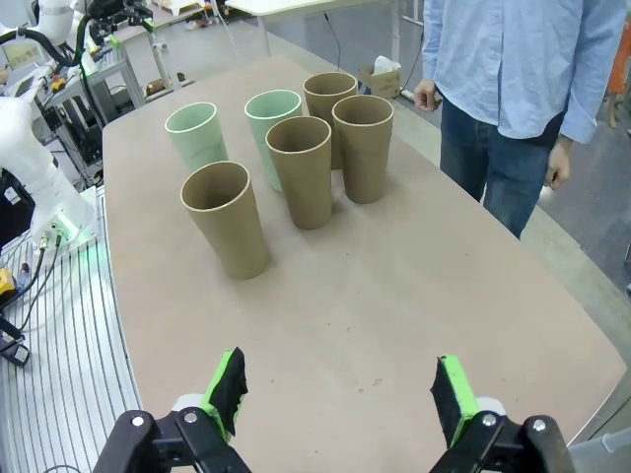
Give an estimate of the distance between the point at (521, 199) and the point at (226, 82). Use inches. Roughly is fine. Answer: approx. 35 inches
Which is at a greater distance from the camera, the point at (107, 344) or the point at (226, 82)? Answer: the point at (226, 82)
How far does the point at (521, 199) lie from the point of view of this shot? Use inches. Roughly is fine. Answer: approx. 32 inches
